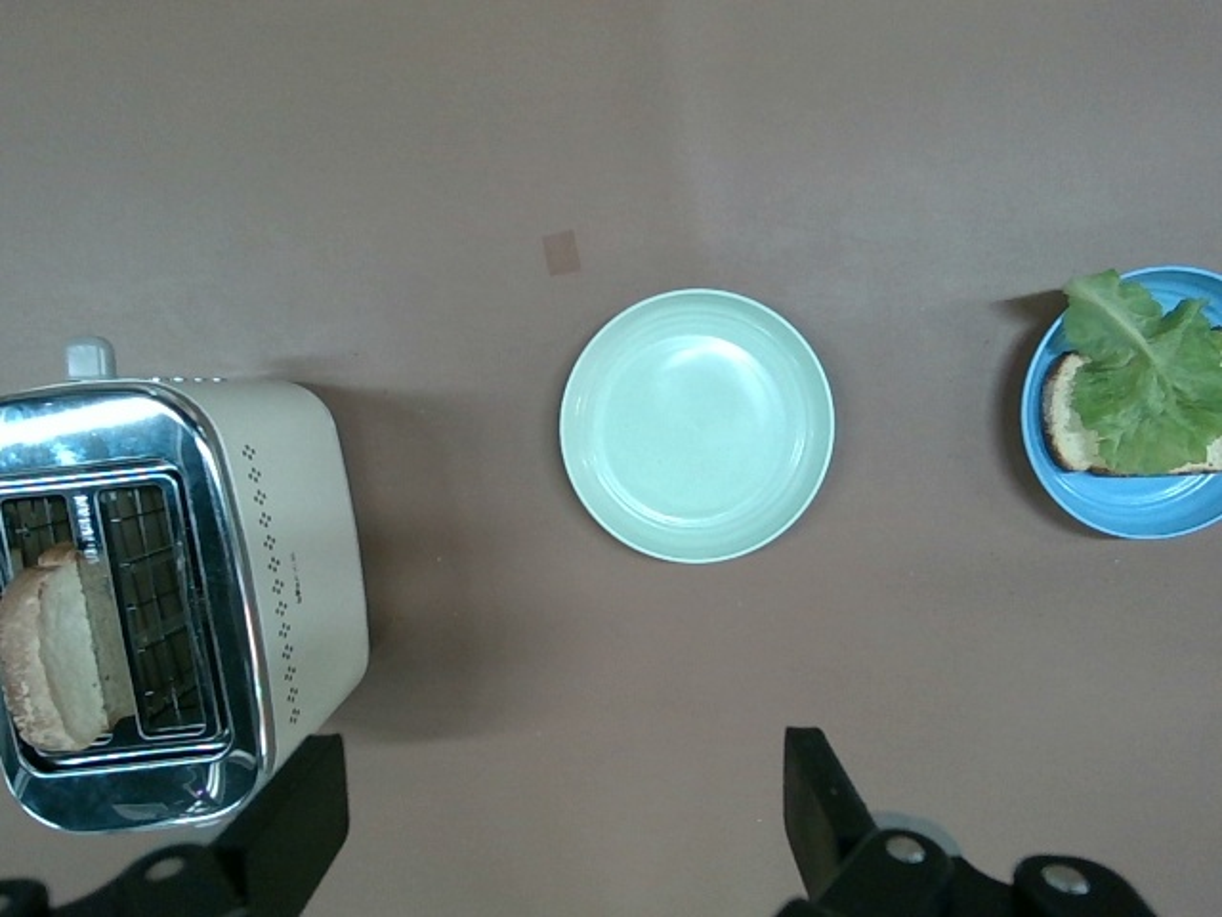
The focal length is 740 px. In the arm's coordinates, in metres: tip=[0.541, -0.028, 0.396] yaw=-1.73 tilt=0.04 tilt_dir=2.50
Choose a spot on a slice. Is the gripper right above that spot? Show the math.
Slice: pixel (65, 669)
Where the gripper would land: (614, 482)
Error right in the picture ≈ -0.274 m
Error up in the picture ≈ -0.062 m
Picture right, in the arm's axes = (cos(yaw), sin(yaw)) = (cos(-1.73), sin(-1.73)) = (-0.159, -0.987)
Picture up, in the arm's axes = (-sin(yaw), cos(yaw)) = (0.987, -0.159)
Move = error right × picture right + error up × picture up = -0.274 × (-0.159, -0.987) + (-0.062) × (0.987, -0.159) = (-0.018, 0.280) m
New position = tip + move = (0.541, -0.028) + (-0.018, 0.280) = (0.523, 0.252) m
Distance to move = √((-0.018)² + 0.280²) = 0.281 m
Lined up (within 0.02 m)? 0.281 ≥ 0.02, so no
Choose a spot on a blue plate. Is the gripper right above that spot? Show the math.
Blue plate: pixel (697, 421)
Where the gripper would land: (614, 482)
Error right in the picture ≈ 0.063 m
Error up in the picture ≈ 0.045 m
Picture right, in the arm's axes = (cos(yaw), sin(yaw)) = (cos(-1.73), sin(-1.73)) = (-0.159, -0.987)
Picture up, in the arm's axes = (-sin(yaw), cos(yaw)) = (0.987, -0.159)
Move = error right × picture right + error up × picture up = 0.063 × (-0.159, -0.987) + 0.045 × (0.987, -0.159) = (0.034, -0.069) m
New position = tip + move = (0.541, -0.028) + (0.034, -0.069) = (0.575, -0.097) m
Distance to move = √(0.034² + (-0.069)²) = 0.077 m
Lined up (within 0.02 m)? 0.077 ≥ 0.02, so no
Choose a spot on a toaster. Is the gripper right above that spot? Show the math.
Toaster: pixel (201, 488)
Where the gripper would land: (614, 482)
Error right in the picture ≈ -0.213 m
Error up in the picture ≈ 0.025 m
Picture right, in the arm's axes = (cos(yaw), sin(yaw)) = (cos(-1.73), sin(-1.73)) = (-0.159, -0.987)
Picture up, in the arm's axes = (-sin(yaw), cos(yaw)) = (0.987, -0.159)
Move = error right × picture right + error up × picture up = -0.213 × (-0.159, -0.987) + 0.025 × (0.987, -0.159) = (0.059, 0.206) m
New position = tip + move = (0.541, -0.028) + (0.059, 0.206) = (0.600, 0.178) m
Distance to move = √(0.059² + 0.206²) = 0.214 m
Lined up (within 0.02 m)? 0.214 ≥ 0.02, so no
